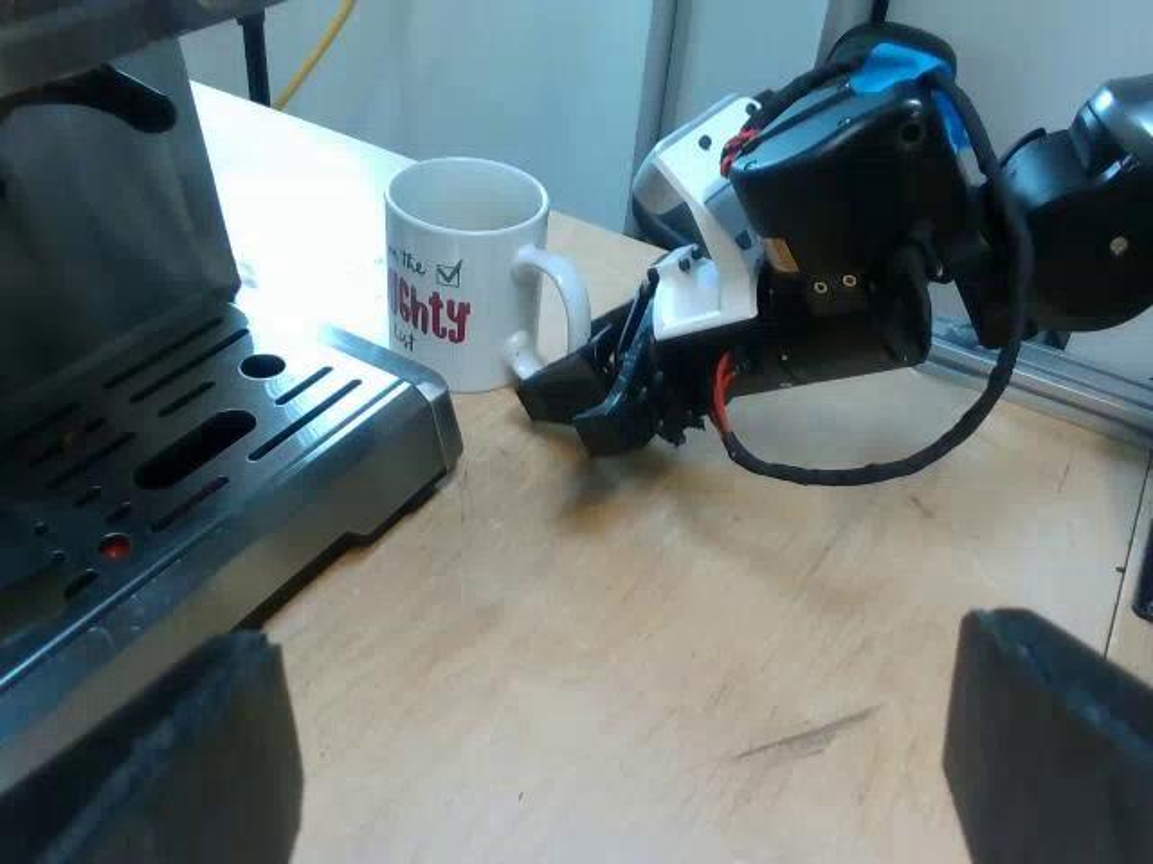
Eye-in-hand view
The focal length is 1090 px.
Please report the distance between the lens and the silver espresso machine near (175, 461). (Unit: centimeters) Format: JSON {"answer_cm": 42.5}
